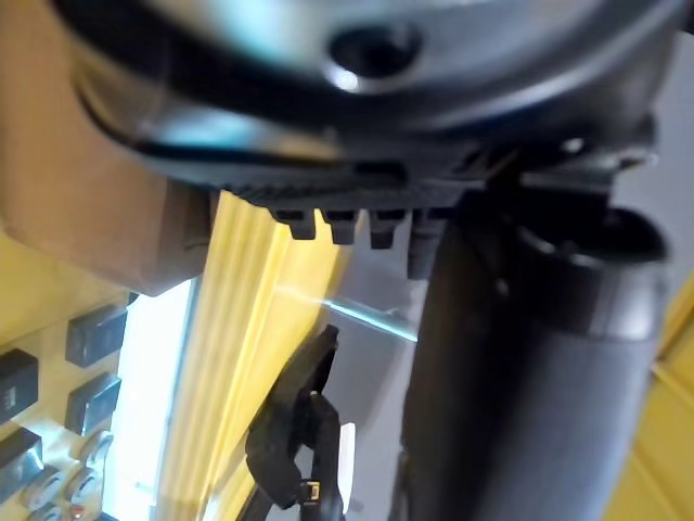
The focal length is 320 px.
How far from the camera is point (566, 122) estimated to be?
46 mm

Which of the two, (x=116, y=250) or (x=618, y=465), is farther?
(x=116, y=250)

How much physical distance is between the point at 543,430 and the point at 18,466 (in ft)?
3.734

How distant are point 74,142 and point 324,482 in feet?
1.782

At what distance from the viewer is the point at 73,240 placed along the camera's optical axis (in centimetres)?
50.2

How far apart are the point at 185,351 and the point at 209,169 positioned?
24.5cm

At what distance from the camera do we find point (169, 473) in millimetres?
317

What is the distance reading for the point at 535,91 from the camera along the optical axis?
44mm

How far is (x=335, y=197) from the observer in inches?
2.83

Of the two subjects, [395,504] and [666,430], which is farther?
[666,430]

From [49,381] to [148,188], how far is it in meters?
0.693

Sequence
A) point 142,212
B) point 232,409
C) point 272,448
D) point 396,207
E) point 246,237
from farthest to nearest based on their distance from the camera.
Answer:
point 142,212
point 272,448
point 232,409
point 246,237
point 396,207

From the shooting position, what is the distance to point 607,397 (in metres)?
0.043

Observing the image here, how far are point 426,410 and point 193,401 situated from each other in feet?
0.912

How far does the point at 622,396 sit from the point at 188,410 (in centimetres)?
31.9

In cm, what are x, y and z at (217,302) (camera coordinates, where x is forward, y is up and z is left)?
(23.3, -1.7, 10.3)

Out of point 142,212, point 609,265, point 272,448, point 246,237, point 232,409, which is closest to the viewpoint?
point 609,265

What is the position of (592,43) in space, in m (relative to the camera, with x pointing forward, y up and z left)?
(0.040, 0.029, -0.029)

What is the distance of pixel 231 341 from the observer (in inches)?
9.71

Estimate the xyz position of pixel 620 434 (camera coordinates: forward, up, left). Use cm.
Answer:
(4.6, -2.2, -3.6)

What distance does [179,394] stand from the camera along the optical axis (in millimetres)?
282

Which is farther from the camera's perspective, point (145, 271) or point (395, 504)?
point (145, 271)

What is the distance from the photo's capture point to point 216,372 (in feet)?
0.857
